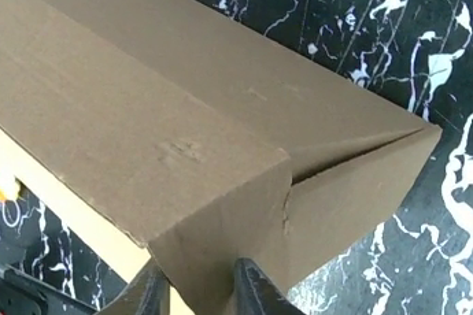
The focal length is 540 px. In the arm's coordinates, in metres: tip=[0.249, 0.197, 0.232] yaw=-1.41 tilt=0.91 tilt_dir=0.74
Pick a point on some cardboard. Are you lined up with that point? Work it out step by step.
Cardboard: at (184, 141)
Where the gripper would land if it went straight down: (409, 182)
Offset right in the image ≈ -0.005 m
Offset up in the image ≈ 0.034 m
Image right, in the arm's axes = (cos(yaw), sin(yaw)) = (cos(-1.41), sin(-1.41)) = (0.160, -0.987)
Image up, in the arm's axes = (-sin(yaw), cos(yaw)) = (0.987, 0.160)
Move = offset right × image right + offset up × image up = -0.005 × (0.160, -0.987) + 0.034 × (0.987, 0.160) = (0.033, 0.010) m
New position = tip + move = (0.249, 0.197) + (0.033, 0.010) = (0.282, 0.207) m
Distance to move = √(0.033² + 0.010²) = 0.034 m
Lined up (within 0.02 m)? 0.034 ≥ 0.02, so no
